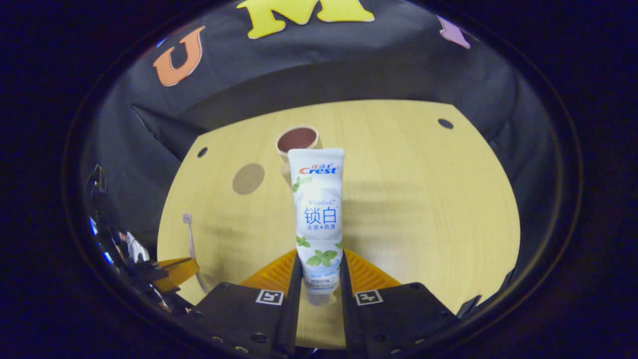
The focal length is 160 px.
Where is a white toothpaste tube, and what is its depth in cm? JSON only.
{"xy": [315, 163], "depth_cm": 11.8}
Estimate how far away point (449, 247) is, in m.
0.17
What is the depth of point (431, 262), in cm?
17.0
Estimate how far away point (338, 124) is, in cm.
36.2
